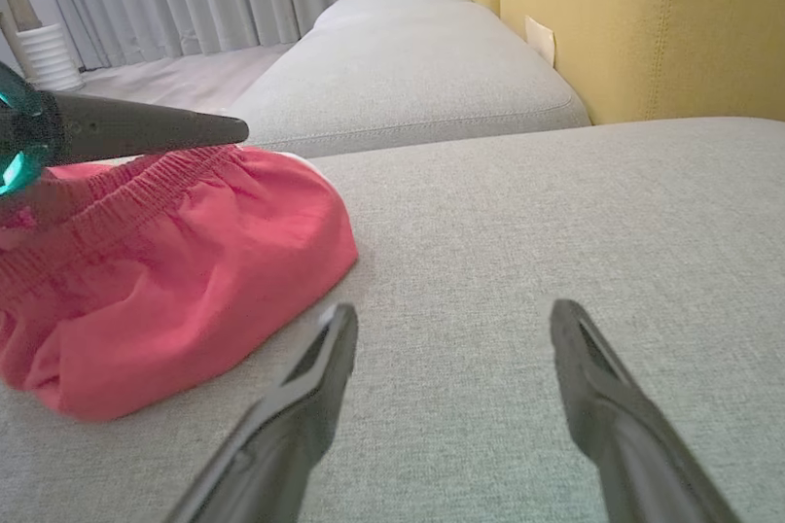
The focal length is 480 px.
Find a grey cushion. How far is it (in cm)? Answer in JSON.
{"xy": [426, 76], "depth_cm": 69.6}
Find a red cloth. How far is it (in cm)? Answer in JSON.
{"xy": [161, 256], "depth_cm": 19.6}
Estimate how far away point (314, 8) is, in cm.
338.8
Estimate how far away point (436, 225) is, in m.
0.296
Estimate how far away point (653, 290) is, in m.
0.235
